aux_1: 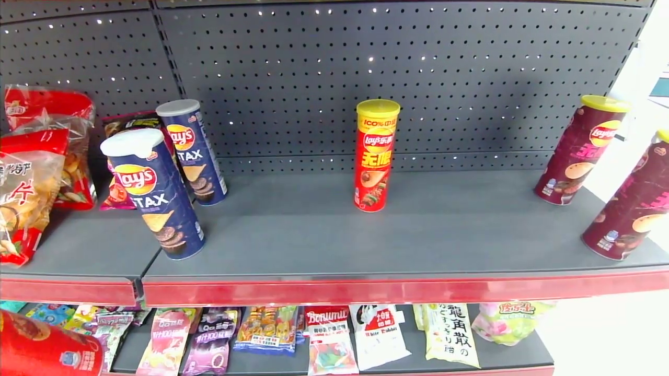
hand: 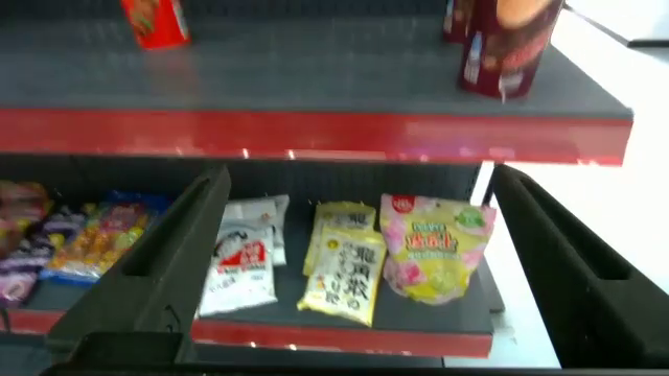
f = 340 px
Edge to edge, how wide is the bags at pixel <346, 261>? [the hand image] 12.2 centimetres
